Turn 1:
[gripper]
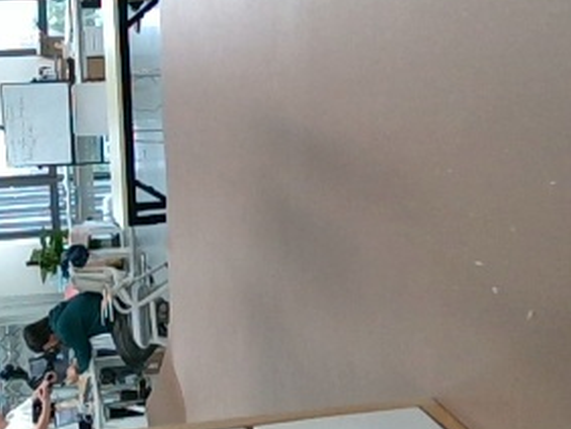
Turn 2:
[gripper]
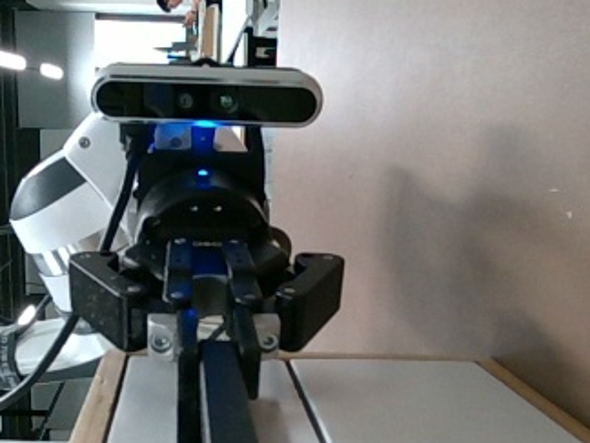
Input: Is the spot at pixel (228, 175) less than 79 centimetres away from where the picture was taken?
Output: Yes
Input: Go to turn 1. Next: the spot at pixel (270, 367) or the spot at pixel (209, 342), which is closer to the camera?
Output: The closer one is the spot at pixel (270, 367).
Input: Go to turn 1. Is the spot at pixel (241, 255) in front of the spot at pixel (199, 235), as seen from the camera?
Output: Yes
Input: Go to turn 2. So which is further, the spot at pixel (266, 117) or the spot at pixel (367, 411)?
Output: Farther: the spot at pixel (266, 117)
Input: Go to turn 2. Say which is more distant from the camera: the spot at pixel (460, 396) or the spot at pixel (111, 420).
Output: The spot at pixel (460, 396) is the more distant one.
